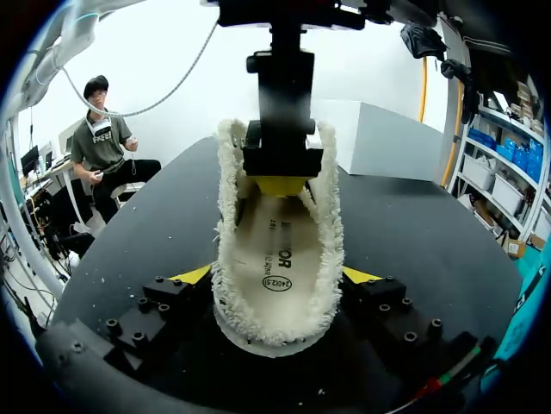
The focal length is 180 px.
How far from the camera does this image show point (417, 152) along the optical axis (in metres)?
0.307

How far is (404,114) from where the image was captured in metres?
1.260

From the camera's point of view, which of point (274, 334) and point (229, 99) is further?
point (229, 99)

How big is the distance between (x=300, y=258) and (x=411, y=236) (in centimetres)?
15.6

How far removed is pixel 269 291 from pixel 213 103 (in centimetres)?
153.7

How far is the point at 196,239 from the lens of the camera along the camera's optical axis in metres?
0.159

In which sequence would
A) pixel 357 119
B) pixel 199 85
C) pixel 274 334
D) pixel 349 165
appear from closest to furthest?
pixel 274 334, pixel 357 119, pixel 349 165, pixel 199 85

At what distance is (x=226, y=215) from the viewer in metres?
0.097

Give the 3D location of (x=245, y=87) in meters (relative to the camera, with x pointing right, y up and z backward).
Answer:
(-0.246, 0.933, -1.206)

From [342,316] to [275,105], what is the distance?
0.439 feet

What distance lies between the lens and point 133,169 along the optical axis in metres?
1.021

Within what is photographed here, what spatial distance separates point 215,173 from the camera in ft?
0.982

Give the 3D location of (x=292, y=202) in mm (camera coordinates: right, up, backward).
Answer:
(14, 3, -167)

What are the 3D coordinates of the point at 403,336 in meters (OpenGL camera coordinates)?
(0.044, -0.046, -0.039)

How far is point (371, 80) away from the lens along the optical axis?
3.681ft

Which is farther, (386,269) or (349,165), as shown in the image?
(349,165)

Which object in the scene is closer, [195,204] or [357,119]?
[195,204]

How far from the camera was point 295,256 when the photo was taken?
11.9cm

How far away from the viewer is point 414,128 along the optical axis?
0.276 metres

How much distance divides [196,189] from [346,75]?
4.987ft

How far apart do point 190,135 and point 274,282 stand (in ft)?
5.297

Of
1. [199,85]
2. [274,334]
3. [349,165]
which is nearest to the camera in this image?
[274,334]

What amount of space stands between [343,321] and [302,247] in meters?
0.061
